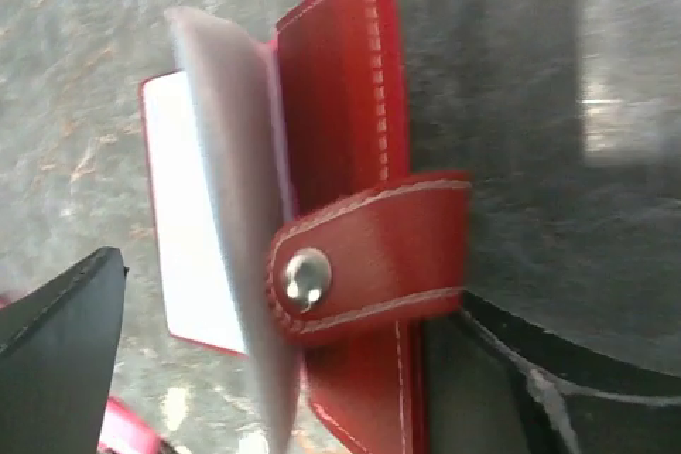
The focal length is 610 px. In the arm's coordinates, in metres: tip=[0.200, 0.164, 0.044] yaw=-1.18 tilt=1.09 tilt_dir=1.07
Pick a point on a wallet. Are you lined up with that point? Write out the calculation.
Wallet: pixel (358, 222)
Where the gripper would land, going straight down: (352, 239)
Offset right in the image ≈ 0.047 m
Offset up in the image ≈ 0.017 m
Image right, in the arm's axes = (cos(yaw), sin(yaw)) = (cos(-1.18), sin(-1.18)) = (0.381, -0.925)
Image up, in the arm's axes = (-sin(yaw), cos(yaw)) = (0.925, 0.381)
Move = offset right × image right + offset up × image up = 0.047 × (0.381, -0.925) + 0.017 × (0.925, 0.381) = (0.034, -0.037) m
Goal = tip + move = (0.200, 0.164) + (0.034, -0.037) = (0.234, 0.127) m
Distance to move = √(0.034² + (-0.037)²) = 0.050 m
Lined up (within 0.02 m)? 0.050 ≥ 0.02, so no
